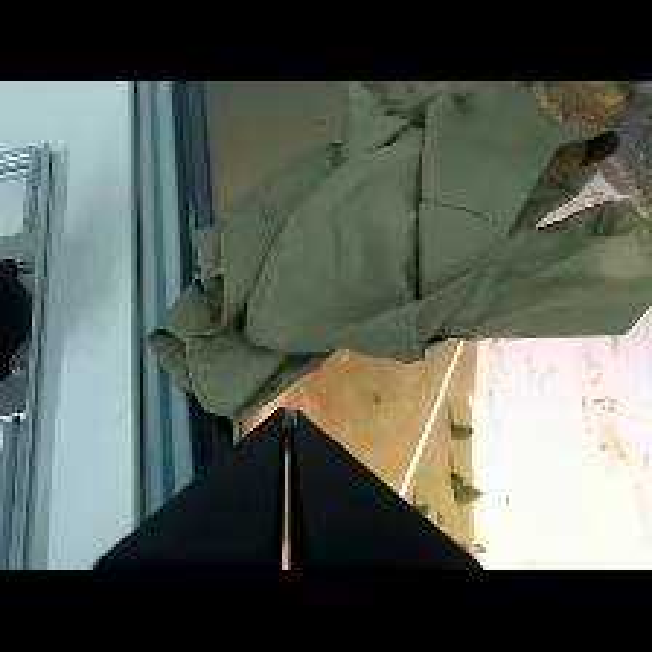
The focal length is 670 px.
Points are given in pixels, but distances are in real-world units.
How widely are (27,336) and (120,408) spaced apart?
0.103m

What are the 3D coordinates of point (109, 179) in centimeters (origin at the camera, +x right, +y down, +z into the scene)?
(-16.7, -17.4, 64.1)

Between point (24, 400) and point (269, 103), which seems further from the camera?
point (269, 103)

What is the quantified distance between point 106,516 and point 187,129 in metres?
0.387

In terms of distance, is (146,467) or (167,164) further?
(167,164)

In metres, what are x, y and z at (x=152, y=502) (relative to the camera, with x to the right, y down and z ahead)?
(-0.092, 0.101, 0.474)

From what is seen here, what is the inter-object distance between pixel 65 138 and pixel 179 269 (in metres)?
0.223

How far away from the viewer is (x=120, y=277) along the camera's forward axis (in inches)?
22.88

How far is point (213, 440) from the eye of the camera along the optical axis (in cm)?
48.8

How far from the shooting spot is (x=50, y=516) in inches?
19.01

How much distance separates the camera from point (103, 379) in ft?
1.750

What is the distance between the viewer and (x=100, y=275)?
23.07 inches

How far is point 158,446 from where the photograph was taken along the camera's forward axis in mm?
494

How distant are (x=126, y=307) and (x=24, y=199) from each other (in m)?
0.162

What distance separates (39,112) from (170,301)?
0.306 meters

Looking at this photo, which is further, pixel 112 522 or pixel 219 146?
pixel 219 146

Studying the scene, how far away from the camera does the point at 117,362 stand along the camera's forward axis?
0.539 m

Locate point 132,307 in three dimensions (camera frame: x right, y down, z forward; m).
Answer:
(-0.127, -0.045, 0.564)

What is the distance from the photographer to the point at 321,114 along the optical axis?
631mm

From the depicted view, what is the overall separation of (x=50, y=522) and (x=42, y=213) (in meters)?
0.287

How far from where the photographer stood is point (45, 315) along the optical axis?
1.861 feet
